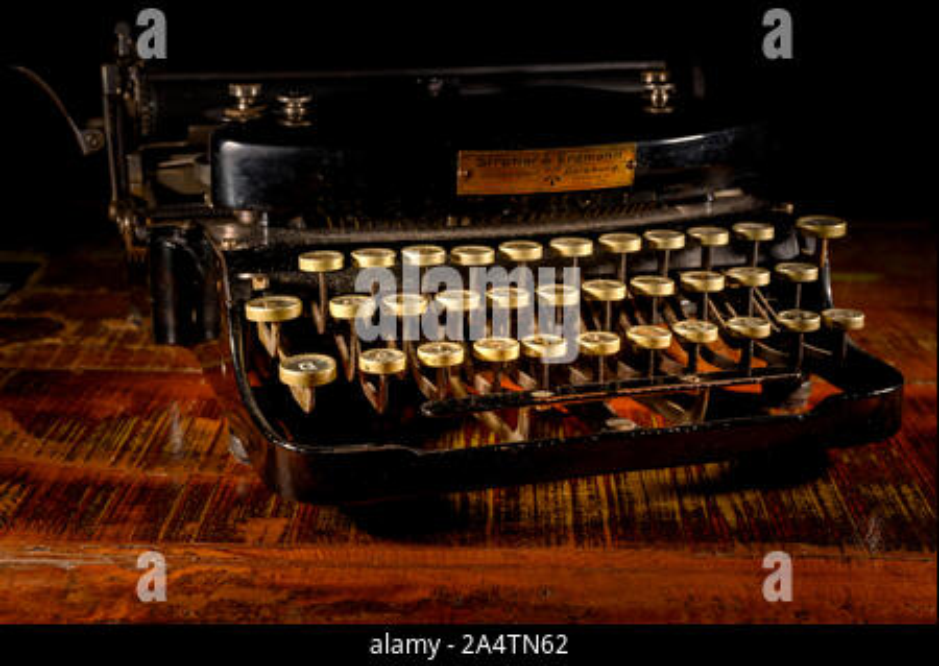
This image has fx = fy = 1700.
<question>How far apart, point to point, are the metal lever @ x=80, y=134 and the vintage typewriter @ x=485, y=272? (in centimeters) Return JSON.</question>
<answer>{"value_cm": 17.4}</answer>
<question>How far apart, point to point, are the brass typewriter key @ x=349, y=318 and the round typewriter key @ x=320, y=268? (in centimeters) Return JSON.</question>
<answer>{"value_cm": 2.1}</answer>
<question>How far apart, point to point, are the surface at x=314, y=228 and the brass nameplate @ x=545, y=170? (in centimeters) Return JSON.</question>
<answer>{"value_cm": 9.0}</answer>
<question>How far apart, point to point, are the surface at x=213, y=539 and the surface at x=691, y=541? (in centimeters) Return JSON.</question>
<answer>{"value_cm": 16.3}</answer>
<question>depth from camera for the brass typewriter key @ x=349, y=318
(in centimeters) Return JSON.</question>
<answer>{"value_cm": 60.9}</answer>
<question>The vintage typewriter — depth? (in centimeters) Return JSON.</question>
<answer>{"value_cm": 64.1}</answer>
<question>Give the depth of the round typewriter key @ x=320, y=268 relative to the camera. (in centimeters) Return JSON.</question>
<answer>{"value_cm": 61.1}</answer>
